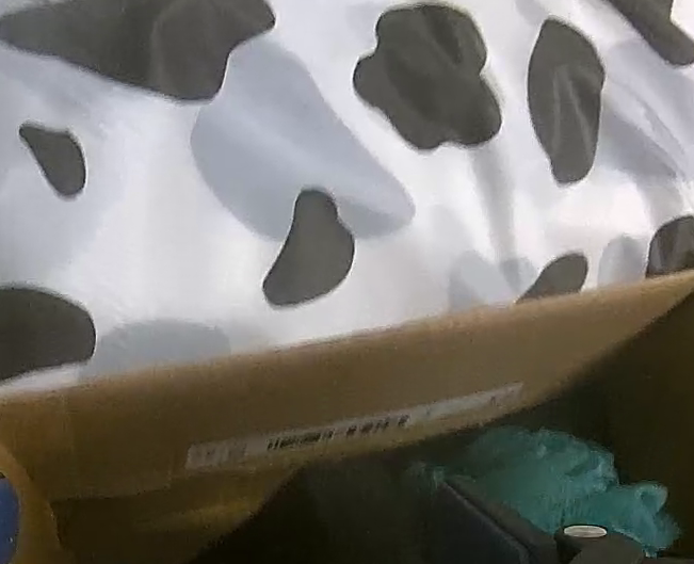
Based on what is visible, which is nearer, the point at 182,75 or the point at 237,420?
the point at 237,420

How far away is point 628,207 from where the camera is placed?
0.34m

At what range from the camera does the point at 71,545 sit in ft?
0.91

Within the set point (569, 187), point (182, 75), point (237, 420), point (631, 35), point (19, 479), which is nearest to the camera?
point (19, 479)

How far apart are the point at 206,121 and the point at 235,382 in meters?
0.10

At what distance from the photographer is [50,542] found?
0.809 ft

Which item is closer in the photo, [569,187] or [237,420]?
[237,420]

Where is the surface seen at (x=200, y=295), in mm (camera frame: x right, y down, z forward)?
(-48, 4, 258)

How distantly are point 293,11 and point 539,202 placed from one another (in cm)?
12.7

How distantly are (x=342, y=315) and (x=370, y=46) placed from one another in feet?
0.37

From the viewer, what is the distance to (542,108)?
1.077ft

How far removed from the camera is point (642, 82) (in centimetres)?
35.1

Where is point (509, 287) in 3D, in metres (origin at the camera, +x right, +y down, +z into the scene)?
(0.064, 0.002, 0.307)

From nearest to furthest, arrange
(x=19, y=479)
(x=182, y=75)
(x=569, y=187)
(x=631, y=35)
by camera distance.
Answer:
(x=19, y=479)
(x=182, y=75)
(x=569, y=187)
(x=631, y=35)

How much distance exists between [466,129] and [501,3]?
83 mm

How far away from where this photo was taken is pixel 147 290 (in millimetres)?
250

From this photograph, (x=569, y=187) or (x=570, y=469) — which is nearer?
(x=570, y=469)

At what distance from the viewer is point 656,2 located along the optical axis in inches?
15.32

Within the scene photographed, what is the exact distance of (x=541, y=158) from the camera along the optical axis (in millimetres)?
323

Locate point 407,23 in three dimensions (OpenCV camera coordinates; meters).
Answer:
(0.028, -0.109, 0.326)

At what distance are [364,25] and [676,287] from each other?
0.16 meters

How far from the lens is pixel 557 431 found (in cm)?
32.3

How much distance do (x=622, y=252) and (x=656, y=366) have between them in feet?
0.19
